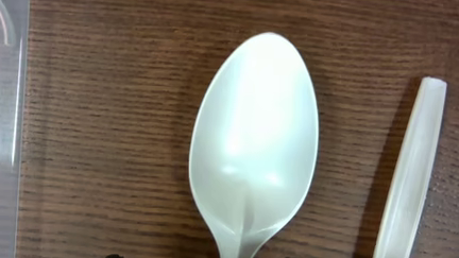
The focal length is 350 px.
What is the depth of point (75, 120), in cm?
11.5
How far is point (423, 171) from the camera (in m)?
0.109
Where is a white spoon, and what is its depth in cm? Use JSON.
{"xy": [254, 137], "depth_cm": 10.3}
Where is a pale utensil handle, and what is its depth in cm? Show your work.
Position in the image: (403, 201)
Endpoints: (386, 198), (423, 207)
Span in the image = sqrt((423 - 386)^2 + (207 - 198)^2) = 38 px
Real span: about 1.1 cm
Depth = focal length * real span / span in the image = 350 * 1.1 / 38 = 10.1 cm
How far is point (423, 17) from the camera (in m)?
0.113
